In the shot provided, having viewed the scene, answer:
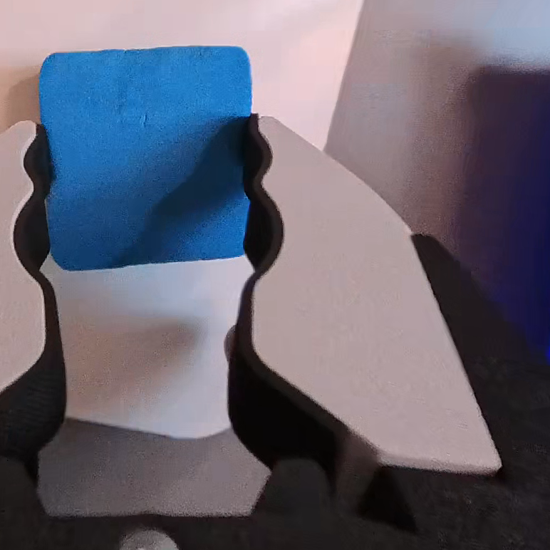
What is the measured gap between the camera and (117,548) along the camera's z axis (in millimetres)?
55

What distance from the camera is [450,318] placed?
0.087 m

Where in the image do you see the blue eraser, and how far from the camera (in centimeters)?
[142,150], 12.3 centimeters

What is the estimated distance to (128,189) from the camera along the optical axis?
125mm

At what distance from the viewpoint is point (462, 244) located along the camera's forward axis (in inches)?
7.30

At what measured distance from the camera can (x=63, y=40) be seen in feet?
0.431

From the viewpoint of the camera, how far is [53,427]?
7.7cm

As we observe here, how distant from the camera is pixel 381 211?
10.3cm
